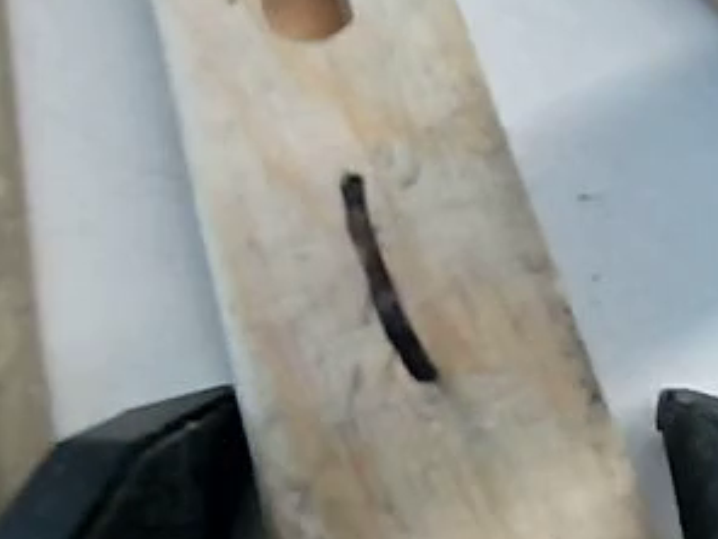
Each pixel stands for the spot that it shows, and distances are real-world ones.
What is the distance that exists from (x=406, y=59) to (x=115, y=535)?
0.215ft

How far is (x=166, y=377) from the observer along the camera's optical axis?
4.13 inches

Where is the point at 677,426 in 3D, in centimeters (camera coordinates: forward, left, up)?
(8.2, -3.8, -1.9)

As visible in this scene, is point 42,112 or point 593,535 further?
point 42,112

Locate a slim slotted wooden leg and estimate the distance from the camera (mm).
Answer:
[348, 185], 91 mm

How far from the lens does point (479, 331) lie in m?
0.082

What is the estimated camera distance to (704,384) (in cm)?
9.6

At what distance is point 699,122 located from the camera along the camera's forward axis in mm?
112

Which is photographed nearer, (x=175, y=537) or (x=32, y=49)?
(x=175, y=537)

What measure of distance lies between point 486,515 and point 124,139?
0.080 m

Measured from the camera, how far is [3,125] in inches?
4.64

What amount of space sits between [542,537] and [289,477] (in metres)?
0.027

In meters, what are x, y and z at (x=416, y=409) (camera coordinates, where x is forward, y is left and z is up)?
(0.079, -0.006, -0.015)

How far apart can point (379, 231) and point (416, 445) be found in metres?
0.026

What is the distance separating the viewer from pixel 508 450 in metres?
0.077

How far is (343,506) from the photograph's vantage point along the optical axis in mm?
76

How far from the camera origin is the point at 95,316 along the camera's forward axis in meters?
0.108
